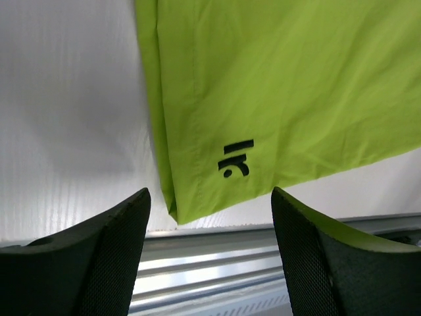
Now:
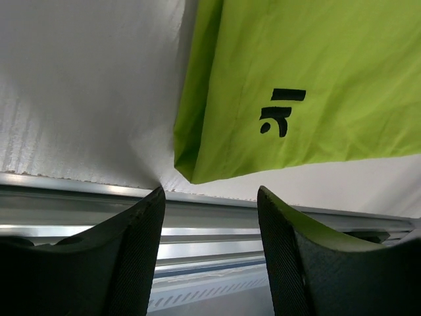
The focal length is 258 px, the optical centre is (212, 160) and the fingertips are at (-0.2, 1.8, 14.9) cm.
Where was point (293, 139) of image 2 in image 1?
[257, 174]
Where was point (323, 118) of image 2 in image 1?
[279, 153]
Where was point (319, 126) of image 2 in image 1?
[277, 159]
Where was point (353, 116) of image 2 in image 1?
[308, 143]
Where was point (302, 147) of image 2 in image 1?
[266, 178]
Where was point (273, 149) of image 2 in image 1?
[241, 186]
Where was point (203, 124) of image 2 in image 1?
[173, 185]
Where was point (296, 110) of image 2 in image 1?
[250, 154]
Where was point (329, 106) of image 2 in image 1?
[281, 143]
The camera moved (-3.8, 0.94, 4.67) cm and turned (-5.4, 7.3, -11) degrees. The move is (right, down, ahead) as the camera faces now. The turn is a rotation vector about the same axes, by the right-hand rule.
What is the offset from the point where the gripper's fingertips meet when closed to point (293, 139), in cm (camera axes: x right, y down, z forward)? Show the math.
Same point in image 1: (257, 174)
Lens distortion: small
With the camera's turn undone = (257, 174) rotated by (5.4, -7.3, 11) degrees = (223, 155)
Shift in x = 223 - 293 = -70 px
Pixels from centre = 223 - 212 = 11 px
Depth = (focal length * move right - pixels from centre * move ahead) / shift = (258 * (-3.8) - 11 * 4.67) / (-70) = (-980.4 - 51.37) / (-70) = -1031.77 / (-70) = 14.7 cm
Right of the camera = (x - centre x) * depth / focal length = (293 - 212) * 14.7 / 258 = 4.6 cm
Down from the camera = (y - centre y) * depth / focal length = (139 - 160) * 14.7 / 258 = -1.2 cm
Offset = (right, down, depth) - fingertips = (4.6, -1.2, 14.7) - (-0.2, 1.8, 14.9) = (4.8, -3.0, -0.2) cm
Is that point where the fingertips would close? no
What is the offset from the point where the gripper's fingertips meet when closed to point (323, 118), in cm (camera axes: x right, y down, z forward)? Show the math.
Same point in image 1: (279, 153)
Lens distortion: small
With the camera's turn undone = (279, 153) rotated by (5.4, -7.3, 11) degrees = (248, 139)
Shift in x = 248 - 323 = -75 px
Pixels from centre = 248 - 212 = 36 px
Depth = (focal length * move right - pixels from centre * move ahead) / shift = (258 * (-3.8) - 36 * 4.67) / (-75) = (-980.4 - 168.12) / (-75) = -1148.52 / (-75) = 15.3 cm
Right of the camera = (x - centre x) * depth / focal length = (323 - 212) * 15.3 / 258 = 6.6 cm
Down from the camera = (y - centre y) * depth / focal length = (118 - 160) * 15.3 / 258 = -2.5 cm
Offset = (right, down, depth) - fingertips = (6.6, -2.5, 15.3) - (-0.2, 1.8, 14.9) = (6.8, -4.3, 0.4) cm
Is that point where the fingertips would close? no
